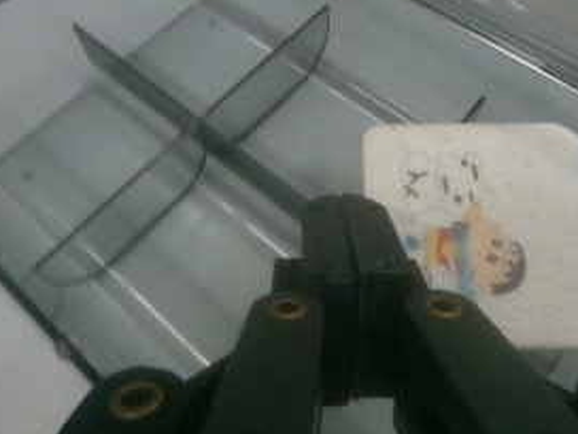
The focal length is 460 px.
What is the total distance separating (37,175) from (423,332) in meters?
0.14

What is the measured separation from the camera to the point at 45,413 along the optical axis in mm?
130

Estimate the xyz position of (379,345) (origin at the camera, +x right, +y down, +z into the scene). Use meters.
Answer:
(0.015, 0.021, 0.077)

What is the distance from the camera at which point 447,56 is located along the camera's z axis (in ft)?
0.56

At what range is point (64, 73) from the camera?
6.93 inches

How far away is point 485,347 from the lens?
2.39 inches

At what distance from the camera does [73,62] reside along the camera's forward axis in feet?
0.58

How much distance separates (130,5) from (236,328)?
140mm

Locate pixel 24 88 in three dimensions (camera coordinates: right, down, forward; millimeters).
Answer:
(-100, -49, 175)

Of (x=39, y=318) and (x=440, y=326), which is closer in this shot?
(x=440, y=326)

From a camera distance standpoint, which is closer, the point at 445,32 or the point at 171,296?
the point at 171,296

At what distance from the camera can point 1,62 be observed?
180 mm

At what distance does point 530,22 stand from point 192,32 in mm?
134

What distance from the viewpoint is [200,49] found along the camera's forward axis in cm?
17.7

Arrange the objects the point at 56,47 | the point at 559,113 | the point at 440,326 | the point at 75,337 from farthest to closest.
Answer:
the point at 56,47 > the point at 559,113 > the point at 75,337 > the point at 440,326

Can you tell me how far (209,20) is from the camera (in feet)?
0.60

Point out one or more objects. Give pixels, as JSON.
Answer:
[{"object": "white square tile", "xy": [511, 211]}]
